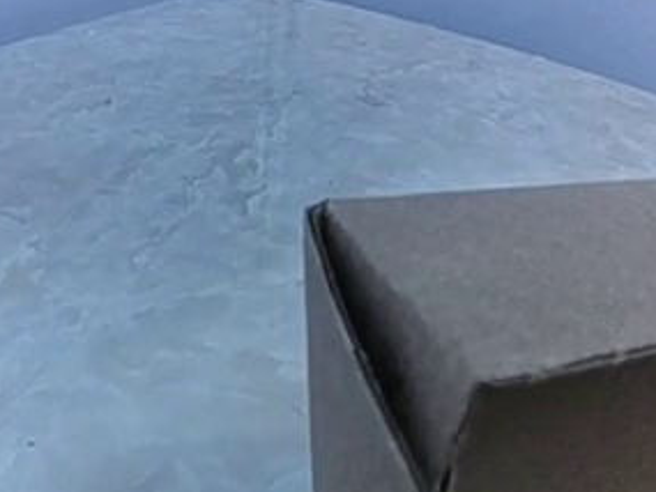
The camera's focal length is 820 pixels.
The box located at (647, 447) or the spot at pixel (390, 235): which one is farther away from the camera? I'd go with the box located at (647, 447).
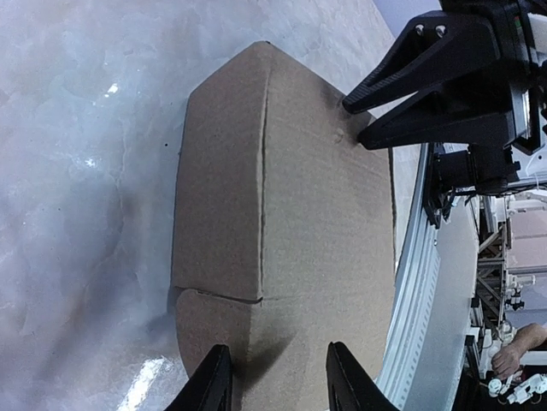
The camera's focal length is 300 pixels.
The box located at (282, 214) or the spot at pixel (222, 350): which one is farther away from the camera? I'd go with the box located at (282, 214).
